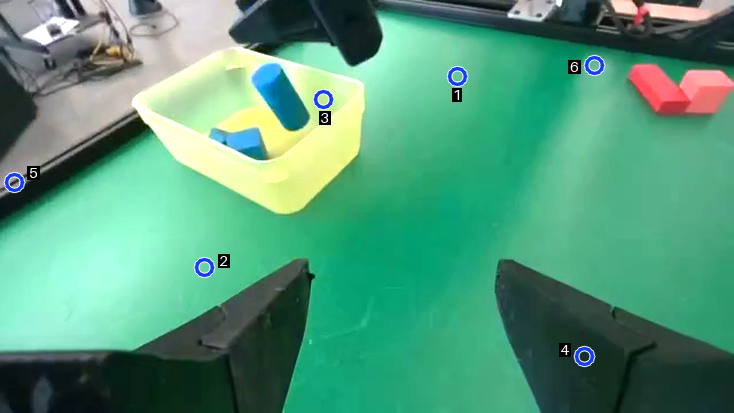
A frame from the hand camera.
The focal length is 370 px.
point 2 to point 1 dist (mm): 354
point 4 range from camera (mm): 68
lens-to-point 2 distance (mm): 287
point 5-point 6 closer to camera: point 5
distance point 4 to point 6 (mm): 490
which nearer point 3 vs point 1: point 3
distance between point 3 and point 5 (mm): 303
